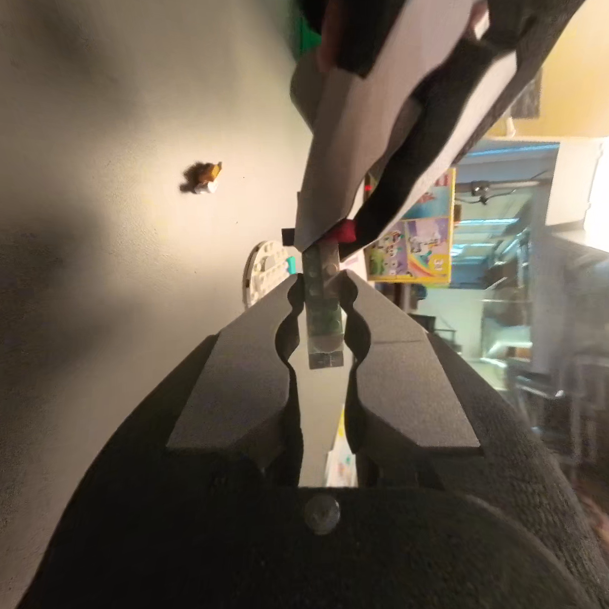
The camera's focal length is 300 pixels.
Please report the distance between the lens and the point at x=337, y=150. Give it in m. around 0.10 m
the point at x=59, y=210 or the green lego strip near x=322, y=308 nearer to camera the point at x=59, y=210
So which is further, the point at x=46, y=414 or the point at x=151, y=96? the point at x=151, y=96
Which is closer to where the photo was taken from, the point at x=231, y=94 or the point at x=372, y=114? the point at x=372, y=114
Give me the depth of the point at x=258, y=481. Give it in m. around 0.06 m
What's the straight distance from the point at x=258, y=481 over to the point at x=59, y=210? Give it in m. around 0.09 m
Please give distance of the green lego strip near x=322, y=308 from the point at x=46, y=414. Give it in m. around 0.10 m
